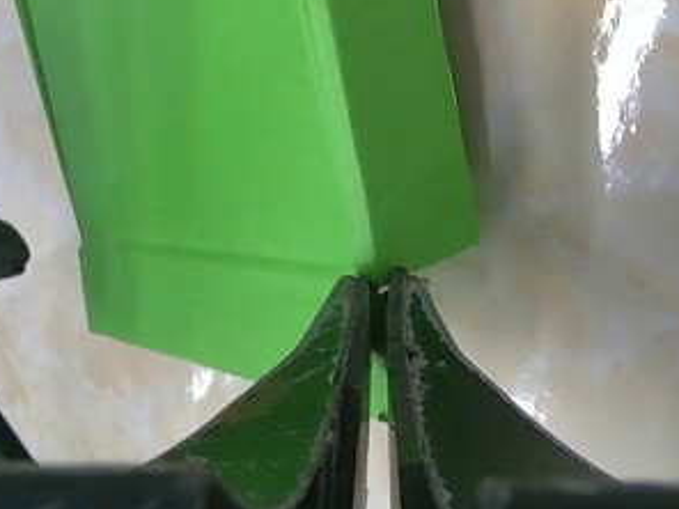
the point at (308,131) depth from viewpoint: 147 millimetres
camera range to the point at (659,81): 134 millimetres
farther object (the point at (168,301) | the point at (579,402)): The point at (168,301)
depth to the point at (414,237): 148 millimetres
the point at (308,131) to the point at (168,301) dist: 75 millimetres
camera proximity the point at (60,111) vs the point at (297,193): The point at (297,193)
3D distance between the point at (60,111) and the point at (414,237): 119 millimetres
